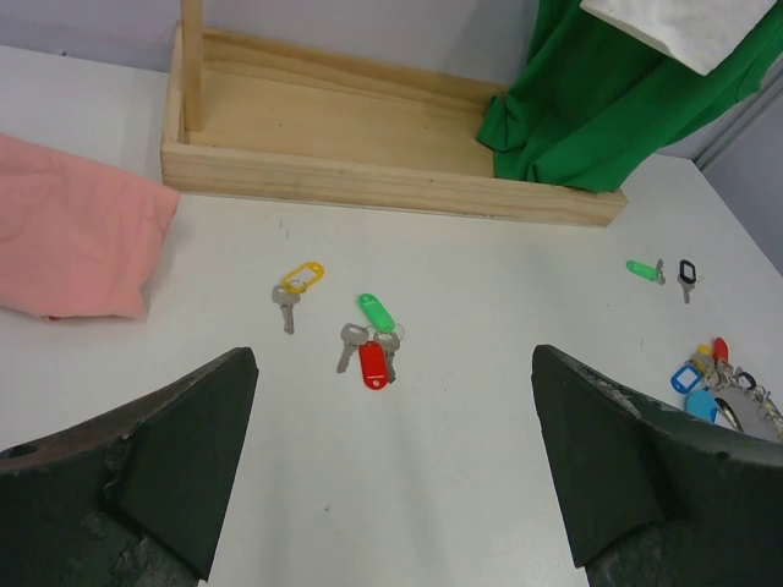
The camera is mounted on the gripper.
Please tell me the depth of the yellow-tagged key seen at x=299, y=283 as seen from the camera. 0.458 meters, roughly.
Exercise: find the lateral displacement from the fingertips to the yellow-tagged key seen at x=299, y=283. About 0.091 meters to the left.
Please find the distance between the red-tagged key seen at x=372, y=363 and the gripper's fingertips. I estimate 0.286 meters.
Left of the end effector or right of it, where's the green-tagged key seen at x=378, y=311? The answer is left.
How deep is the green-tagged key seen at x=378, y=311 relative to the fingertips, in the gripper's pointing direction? 0.202 meters ahead.
